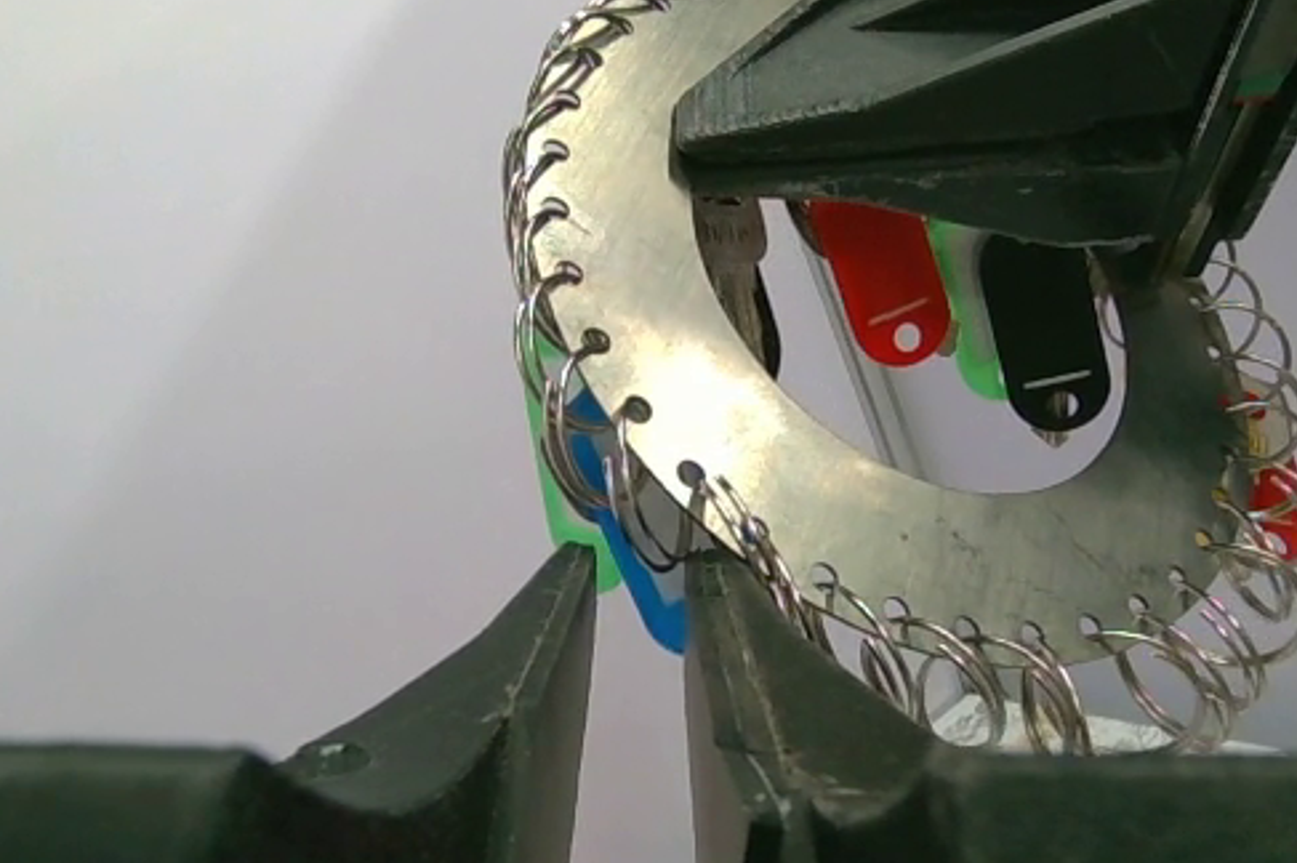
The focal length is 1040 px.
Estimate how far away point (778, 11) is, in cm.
17.2
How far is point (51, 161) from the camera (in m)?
0.62
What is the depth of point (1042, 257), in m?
0.19
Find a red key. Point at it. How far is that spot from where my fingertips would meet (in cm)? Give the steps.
Where the fingertips would meet: at (632, 570), depth ~ 14.9 cm
Red key: at (874, 246), depth ~ 19.3 cm
Forward = object depth - fingertip depth = 19.3 - 14.9 = 4.4 cm
Right of the fingertips ~ 4.4 cm
Down from the fingertips ~ -5.5 cm
Straight-line distance = sqrt(forward**2 + right**2 + down**2) = sqrt(4.4**2 + 4.4**2 + (-5.5)**2) = 8.3 cm
